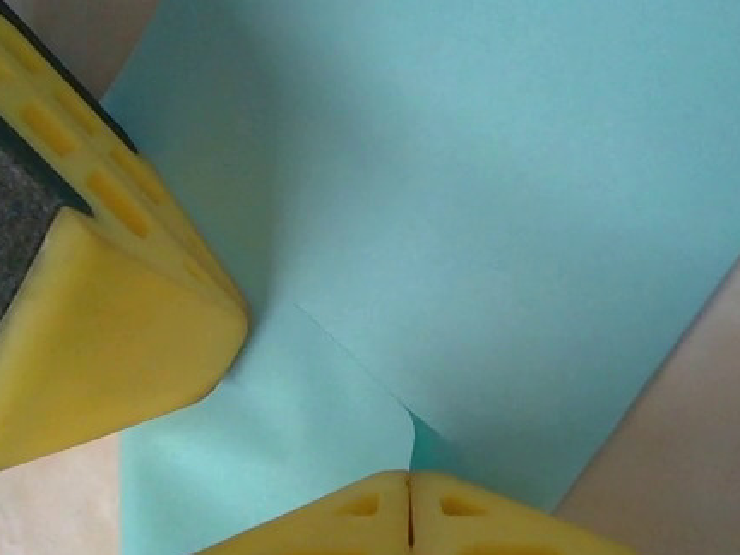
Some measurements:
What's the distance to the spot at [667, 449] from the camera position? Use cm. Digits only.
8.3
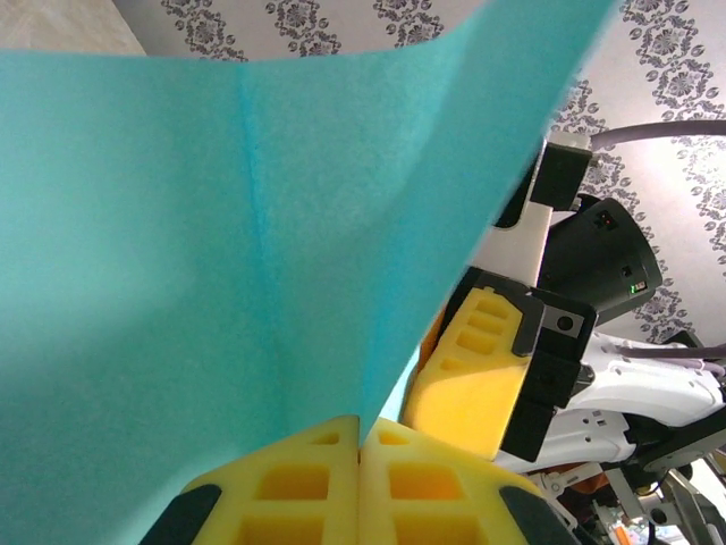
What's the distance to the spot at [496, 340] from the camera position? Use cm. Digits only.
13.5
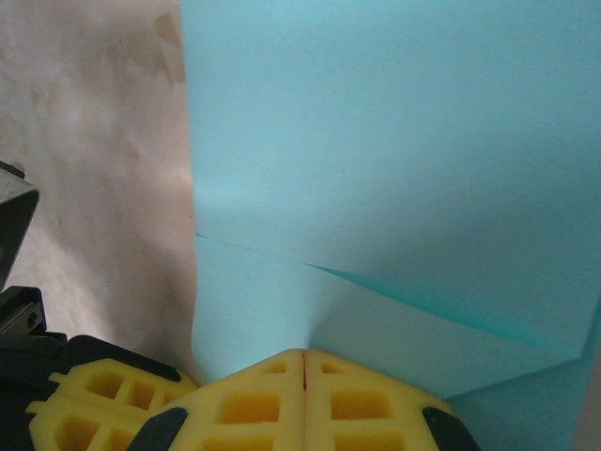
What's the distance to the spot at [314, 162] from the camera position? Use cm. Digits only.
8.3
